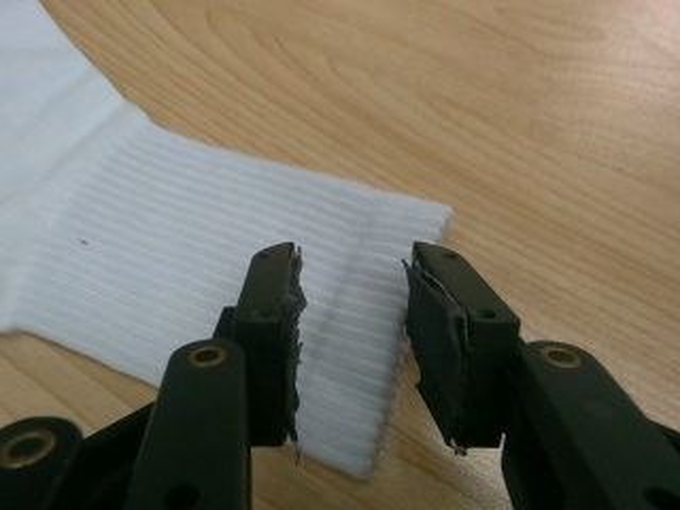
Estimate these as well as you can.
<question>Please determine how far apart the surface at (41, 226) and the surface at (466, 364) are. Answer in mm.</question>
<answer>130</answer>
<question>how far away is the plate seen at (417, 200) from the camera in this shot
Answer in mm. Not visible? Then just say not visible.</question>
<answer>not visible</answer>
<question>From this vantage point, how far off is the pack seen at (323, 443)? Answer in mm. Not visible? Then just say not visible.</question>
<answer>not visible</answer>
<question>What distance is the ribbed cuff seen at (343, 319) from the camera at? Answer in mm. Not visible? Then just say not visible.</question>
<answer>102</answer>
